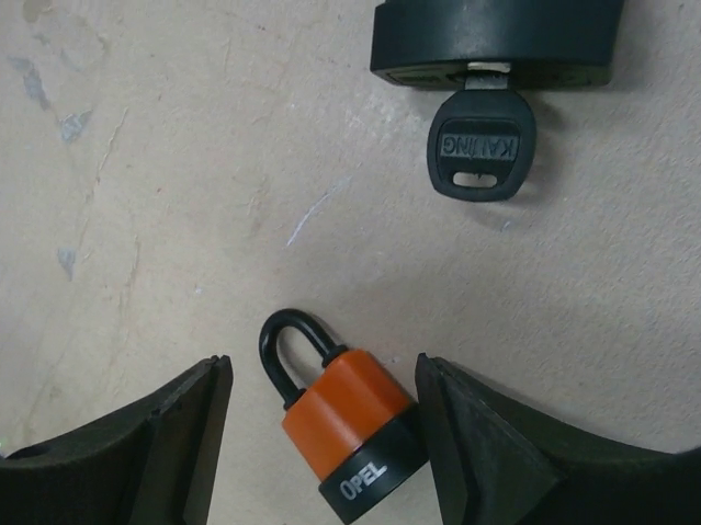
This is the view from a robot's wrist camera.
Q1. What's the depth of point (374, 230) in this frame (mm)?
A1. Roughly 160 millimeters.

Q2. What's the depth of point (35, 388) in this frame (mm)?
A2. Roughly 286 millimeters.

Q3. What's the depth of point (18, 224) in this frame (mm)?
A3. Roughly 266 millimeters.

